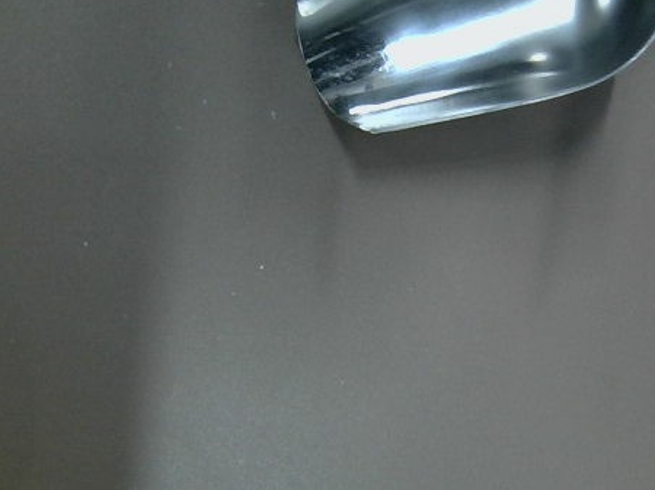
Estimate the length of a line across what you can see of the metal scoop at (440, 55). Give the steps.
Real size ≈ 13.3 cm
Edges: (304, 55), (638, 55)
Size in the image = 638 - 304 = 334 px
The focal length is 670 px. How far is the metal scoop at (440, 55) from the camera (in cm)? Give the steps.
Distance from the camera = focal length * real size / size in the image = 670 * 13.3 / 334 = 26.7 cm
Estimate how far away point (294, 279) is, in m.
0.293
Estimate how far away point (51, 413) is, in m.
0.286
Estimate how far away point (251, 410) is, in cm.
29.9
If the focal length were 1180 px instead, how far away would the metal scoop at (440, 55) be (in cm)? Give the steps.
Distance from the camera = focal length * real size / size in the image = 1180 * 13.3 / 334 = 47.0 cm
